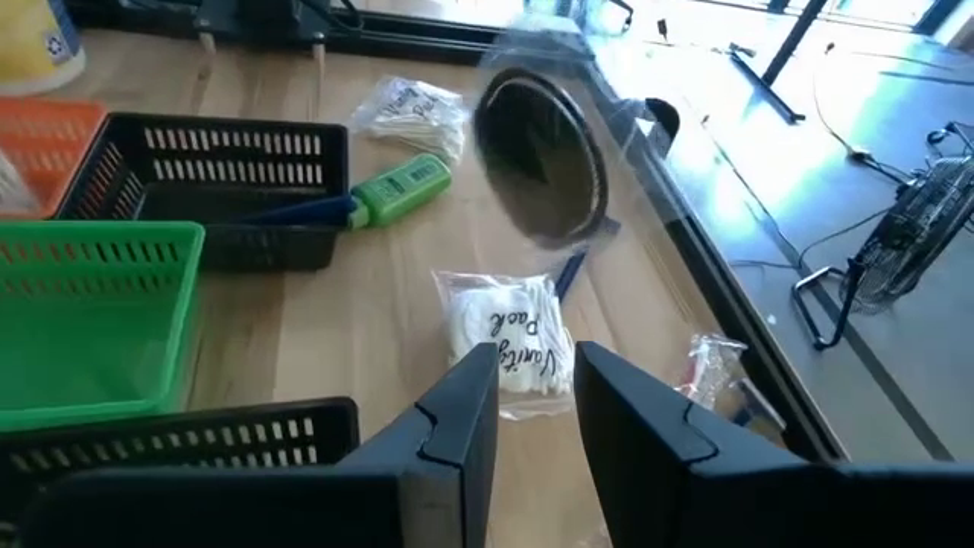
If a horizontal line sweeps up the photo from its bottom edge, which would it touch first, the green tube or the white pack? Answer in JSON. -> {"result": "the white pack"}
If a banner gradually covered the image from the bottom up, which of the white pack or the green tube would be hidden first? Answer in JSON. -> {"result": "the white pack"}
